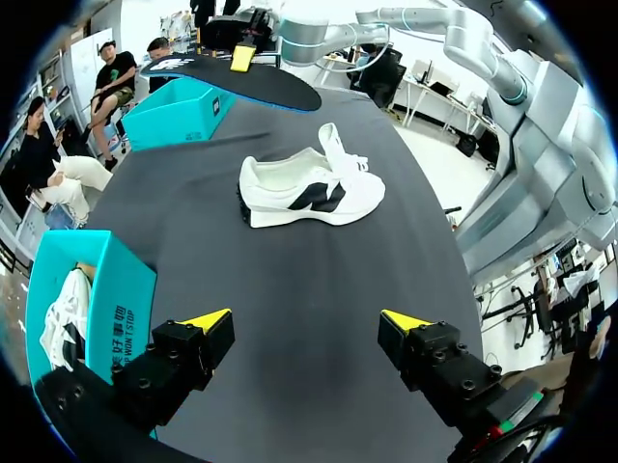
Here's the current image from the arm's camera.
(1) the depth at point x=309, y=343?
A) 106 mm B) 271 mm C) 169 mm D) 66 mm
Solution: B)
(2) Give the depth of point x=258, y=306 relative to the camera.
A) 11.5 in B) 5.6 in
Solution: A)
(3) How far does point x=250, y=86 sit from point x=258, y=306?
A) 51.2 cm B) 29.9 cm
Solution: B)
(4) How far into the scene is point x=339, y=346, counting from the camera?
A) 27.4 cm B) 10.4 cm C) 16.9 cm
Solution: A)
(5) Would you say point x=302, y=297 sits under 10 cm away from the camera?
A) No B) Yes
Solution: A)
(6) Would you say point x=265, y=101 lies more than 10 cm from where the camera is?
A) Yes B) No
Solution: A)
